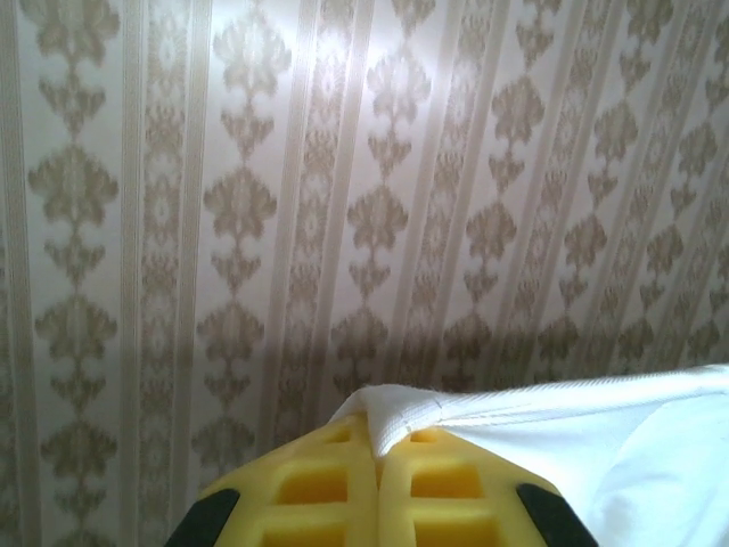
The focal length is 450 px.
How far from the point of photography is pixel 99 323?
422 millimetres

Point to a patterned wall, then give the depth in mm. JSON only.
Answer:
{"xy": [229, 228], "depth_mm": 432}

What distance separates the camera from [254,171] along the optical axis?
424 mm

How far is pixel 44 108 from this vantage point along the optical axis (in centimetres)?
36.1

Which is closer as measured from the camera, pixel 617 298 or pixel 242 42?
pixel 242 42

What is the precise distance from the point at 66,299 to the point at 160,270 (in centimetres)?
8.6

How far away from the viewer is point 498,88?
1.543 ft

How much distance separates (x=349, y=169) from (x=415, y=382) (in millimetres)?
272

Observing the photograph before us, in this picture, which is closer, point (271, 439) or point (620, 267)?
point (271, 439)

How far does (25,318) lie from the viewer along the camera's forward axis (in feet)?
1.320

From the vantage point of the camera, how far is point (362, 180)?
1.499ft

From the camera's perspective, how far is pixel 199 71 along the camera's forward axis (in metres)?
0.386

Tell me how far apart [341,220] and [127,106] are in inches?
8.54

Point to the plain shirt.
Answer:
[615,446]

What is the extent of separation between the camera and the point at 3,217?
37.5 centimetres

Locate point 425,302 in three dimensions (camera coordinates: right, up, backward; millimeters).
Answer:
(67, -33, -521)

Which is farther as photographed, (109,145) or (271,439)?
(271,439)

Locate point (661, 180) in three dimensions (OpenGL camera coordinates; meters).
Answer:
(0.380, 0.121, -0.570)

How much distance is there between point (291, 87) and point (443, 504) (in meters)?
0.415
